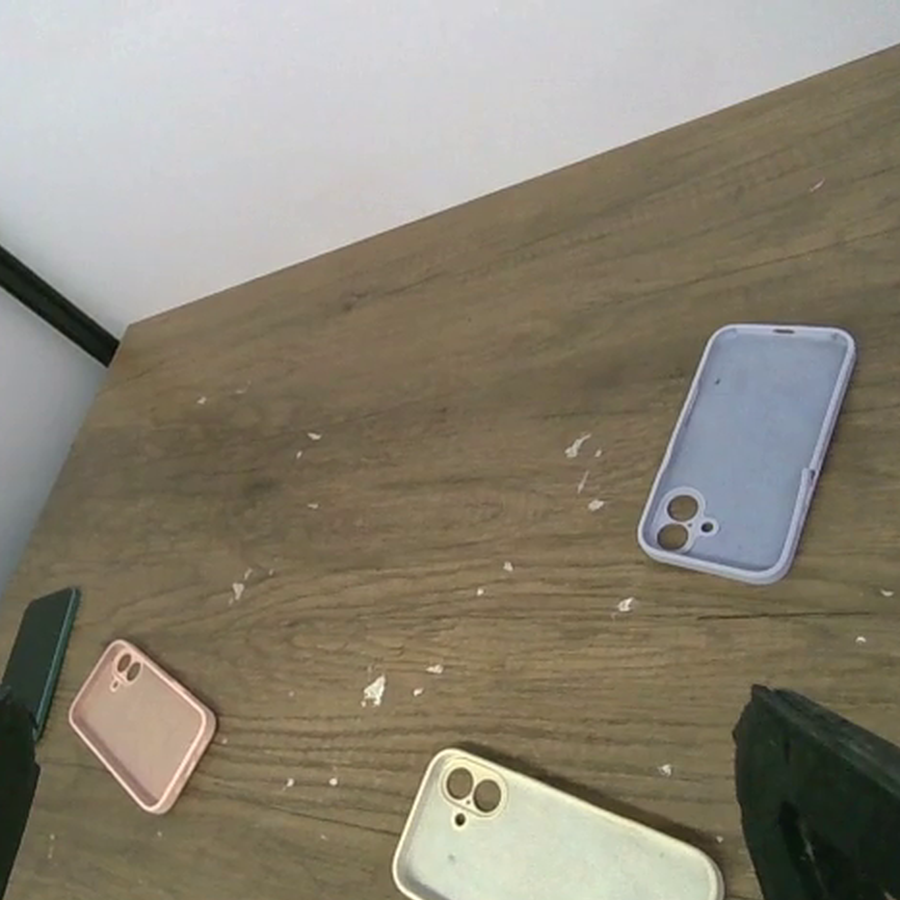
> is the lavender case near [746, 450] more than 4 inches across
no
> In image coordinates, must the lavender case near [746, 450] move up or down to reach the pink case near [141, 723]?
down
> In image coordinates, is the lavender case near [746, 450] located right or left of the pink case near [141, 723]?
right
